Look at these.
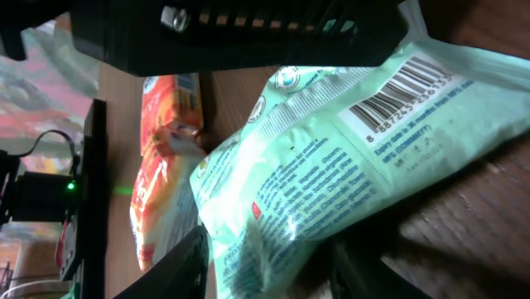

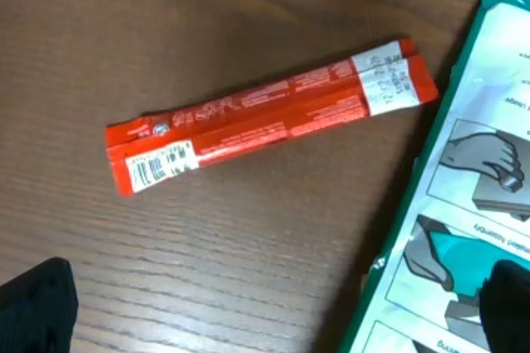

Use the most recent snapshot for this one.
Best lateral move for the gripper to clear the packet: right.
